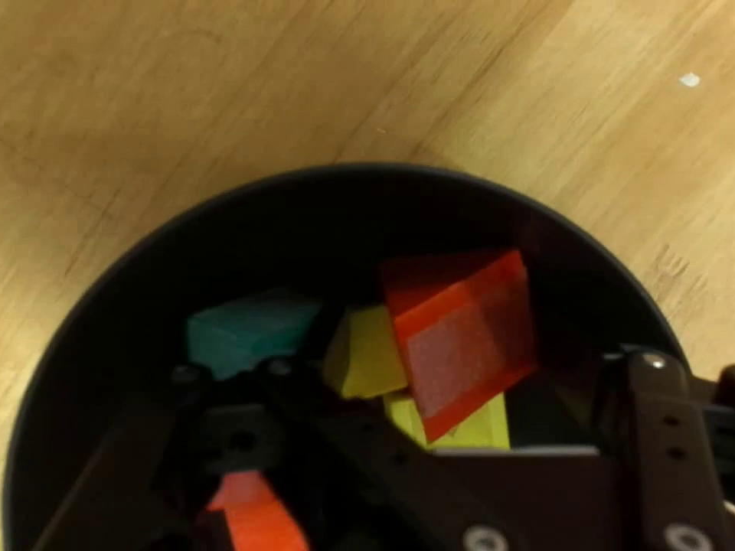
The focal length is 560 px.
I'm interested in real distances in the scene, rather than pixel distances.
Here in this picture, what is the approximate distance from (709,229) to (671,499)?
6.12 inches

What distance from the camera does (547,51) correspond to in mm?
188

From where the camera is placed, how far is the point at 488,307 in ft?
0.505

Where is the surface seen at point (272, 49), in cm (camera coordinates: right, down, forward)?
(-3.0, -7.3, 18.0)

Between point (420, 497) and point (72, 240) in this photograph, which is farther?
point (72, 240)

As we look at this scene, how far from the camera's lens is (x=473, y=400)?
15.4 cm

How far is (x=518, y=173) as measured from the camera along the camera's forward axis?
0.632ft

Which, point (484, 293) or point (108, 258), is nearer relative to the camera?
point (484, 293)

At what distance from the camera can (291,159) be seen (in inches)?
7.30

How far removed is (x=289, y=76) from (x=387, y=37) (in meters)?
0.034

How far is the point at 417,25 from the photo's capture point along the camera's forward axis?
0.183m

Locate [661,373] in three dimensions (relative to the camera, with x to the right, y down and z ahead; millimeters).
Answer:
(61, 20, 119)

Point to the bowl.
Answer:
[316,214]

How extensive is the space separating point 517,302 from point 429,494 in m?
0.091

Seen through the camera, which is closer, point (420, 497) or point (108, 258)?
point (420, 497)

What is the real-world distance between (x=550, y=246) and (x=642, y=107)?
0.081 metres

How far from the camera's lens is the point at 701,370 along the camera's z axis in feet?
0.685

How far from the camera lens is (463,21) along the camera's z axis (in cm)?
18.4
